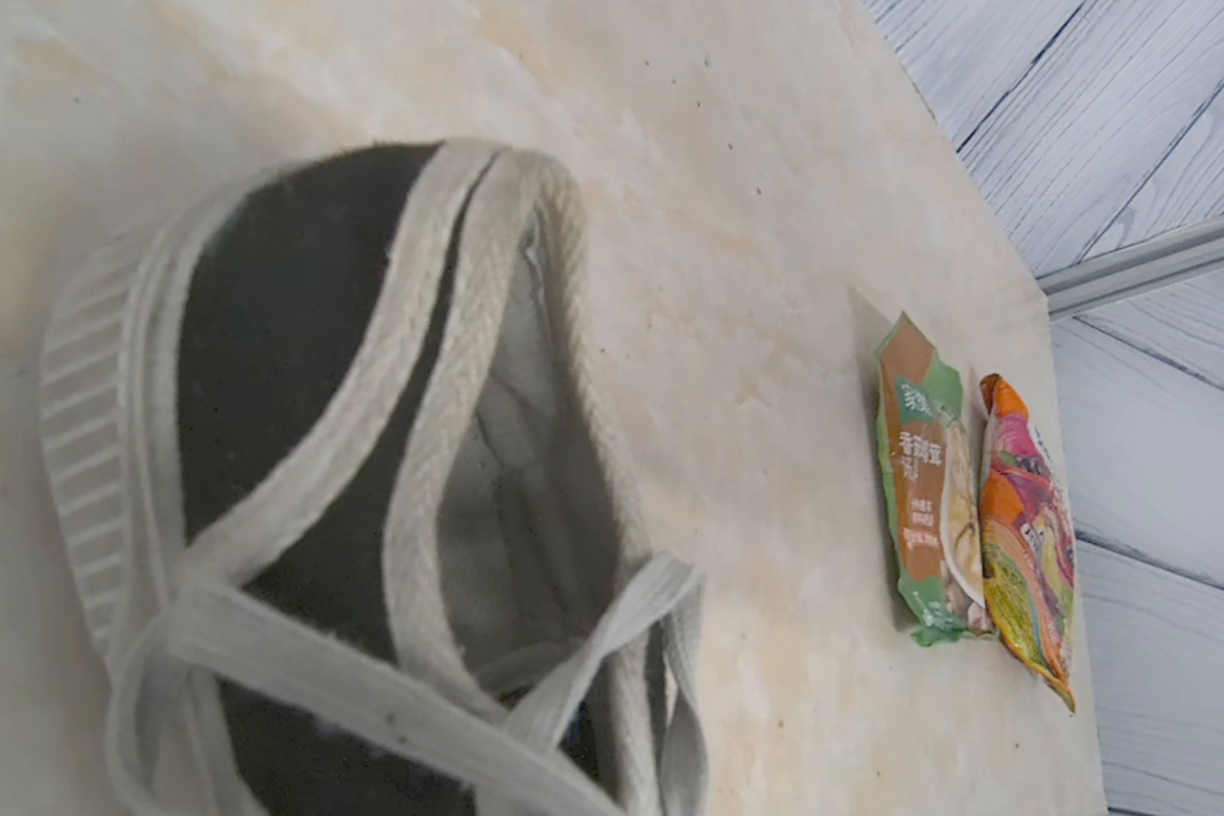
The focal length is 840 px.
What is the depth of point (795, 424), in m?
0.34
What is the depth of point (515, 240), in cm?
11.1
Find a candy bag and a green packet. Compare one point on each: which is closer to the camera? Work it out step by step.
Candy bag: pixel (1026, 518), depth ≈ 47.0 cm
Green packet: pixel (926, 444), depth ≈ 41.2 cm
Comparison: 41.2 < 47.0
Closer: green packet
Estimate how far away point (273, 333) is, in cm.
10.7
